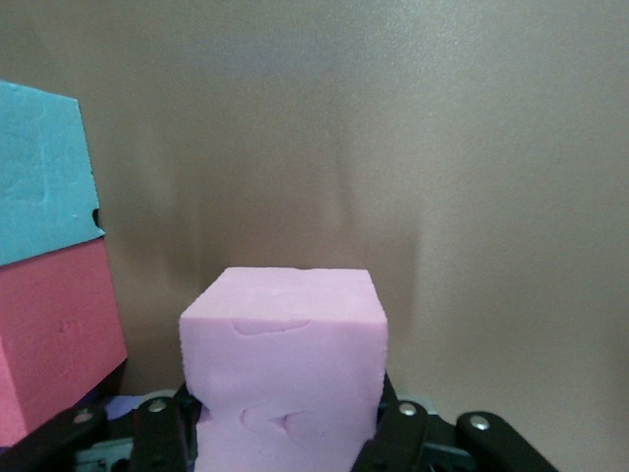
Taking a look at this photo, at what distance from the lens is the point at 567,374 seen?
6.74 inches

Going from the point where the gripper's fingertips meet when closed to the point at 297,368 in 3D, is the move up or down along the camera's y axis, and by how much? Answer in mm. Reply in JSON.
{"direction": "up", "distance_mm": 25}

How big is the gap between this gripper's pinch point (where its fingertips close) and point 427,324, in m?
0.064

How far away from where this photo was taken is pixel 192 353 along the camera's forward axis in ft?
0.370

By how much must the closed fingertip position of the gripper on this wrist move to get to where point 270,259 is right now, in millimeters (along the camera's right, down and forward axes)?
(-10, -54, 3)

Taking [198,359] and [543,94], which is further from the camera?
[543,94]

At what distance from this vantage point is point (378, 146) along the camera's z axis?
156mm

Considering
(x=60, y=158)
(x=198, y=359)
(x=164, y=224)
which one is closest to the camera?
(x=198, y=359)

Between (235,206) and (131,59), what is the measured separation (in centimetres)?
7.3

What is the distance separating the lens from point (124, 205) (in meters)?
0.166

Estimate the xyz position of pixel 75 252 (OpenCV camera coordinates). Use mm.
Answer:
(-97, 5, 152)

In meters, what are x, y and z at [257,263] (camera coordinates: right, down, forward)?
(-0.027, 0.010, 0.168)

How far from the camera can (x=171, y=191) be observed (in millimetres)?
164

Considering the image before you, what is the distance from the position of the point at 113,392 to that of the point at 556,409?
0.692 ft

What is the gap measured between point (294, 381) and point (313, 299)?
0.026 metres

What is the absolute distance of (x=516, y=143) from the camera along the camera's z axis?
0.153 m

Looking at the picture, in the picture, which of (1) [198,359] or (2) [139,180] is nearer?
(1) [198,359]

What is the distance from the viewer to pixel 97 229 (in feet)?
0.543

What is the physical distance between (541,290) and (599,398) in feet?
0.197

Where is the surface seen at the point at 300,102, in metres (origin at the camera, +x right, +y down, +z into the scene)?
(-0.007, -0.056, 0.154)

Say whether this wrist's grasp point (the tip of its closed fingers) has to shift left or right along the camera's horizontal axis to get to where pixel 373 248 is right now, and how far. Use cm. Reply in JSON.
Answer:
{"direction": "right", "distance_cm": 3.5}

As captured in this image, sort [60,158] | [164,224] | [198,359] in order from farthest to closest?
[164,224]
[60,158]
[198,359]

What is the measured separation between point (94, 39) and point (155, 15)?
27 mm

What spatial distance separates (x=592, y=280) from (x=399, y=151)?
0.100 meters

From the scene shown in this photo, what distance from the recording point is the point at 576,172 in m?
0.154

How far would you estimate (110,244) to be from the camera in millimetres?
170
